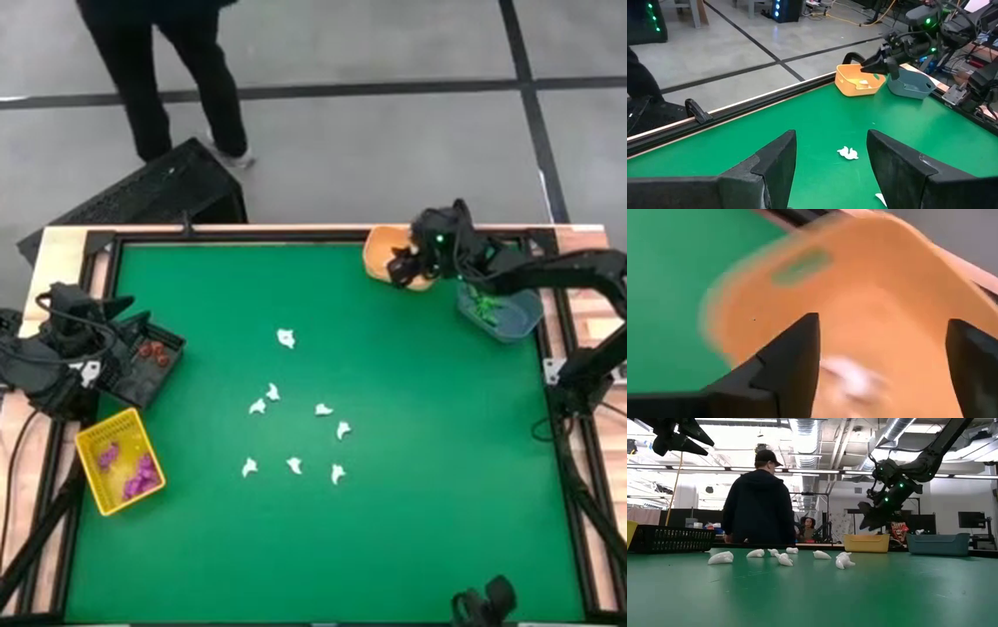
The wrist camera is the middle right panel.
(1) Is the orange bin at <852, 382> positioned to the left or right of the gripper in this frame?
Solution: Left.
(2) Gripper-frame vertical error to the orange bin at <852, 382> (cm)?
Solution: Down by 5.8 cm.
